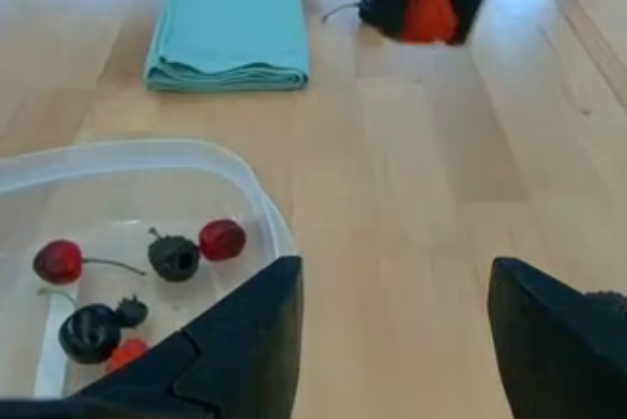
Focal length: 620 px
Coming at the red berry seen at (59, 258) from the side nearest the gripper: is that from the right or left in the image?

Right.

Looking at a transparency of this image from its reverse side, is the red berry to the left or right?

Right.

